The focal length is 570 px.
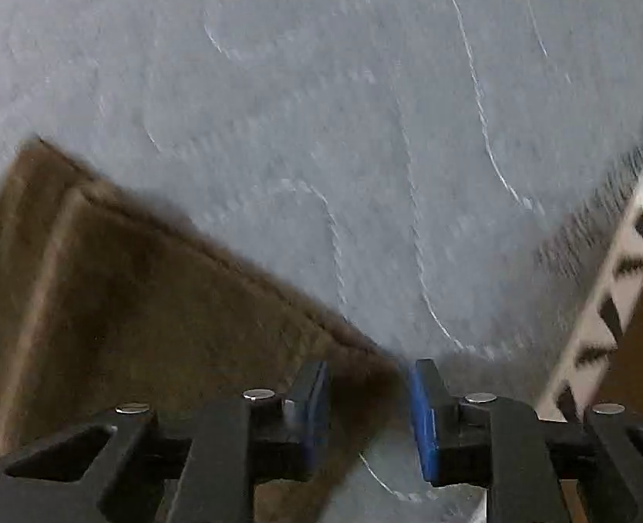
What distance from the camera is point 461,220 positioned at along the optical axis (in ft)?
0.62

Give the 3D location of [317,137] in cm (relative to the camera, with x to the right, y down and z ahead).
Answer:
(-0.2, -4.5, 20.8)

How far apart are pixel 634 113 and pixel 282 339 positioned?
147 millimetres

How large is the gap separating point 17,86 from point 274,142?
16.5 cm

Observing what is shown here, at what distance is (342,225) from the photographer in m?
0.20

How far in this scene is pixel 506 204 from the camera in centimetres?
18.6

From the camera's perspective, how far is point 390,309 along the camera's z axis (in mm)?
187

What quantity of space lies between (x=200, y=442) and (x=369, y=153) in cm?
13.9

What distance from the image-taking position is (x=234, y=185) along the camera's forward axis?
21.1cm

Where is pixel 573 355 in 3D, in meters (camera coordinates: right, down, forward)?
(0.080, 0.031, 0.172)

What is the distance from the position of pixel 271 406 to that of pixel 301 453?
1.1cm

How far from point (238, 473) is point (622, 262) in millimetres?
152

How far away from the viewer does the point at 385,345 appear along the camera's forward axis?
184mm

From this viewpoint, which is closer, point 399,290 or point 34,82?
point 399,290

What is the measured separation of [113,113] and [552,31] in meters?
0.19

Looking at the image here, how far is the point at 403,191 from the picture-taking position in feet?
0.64

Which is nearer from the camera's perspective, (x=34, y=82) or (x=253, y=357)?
(x=253, y=357)

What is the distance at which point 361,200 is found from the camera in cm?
19.7

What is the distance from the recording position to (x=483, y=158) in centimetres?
19.2

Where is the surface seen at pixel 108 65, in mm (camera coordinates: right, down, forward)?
(-102, -91, 252)
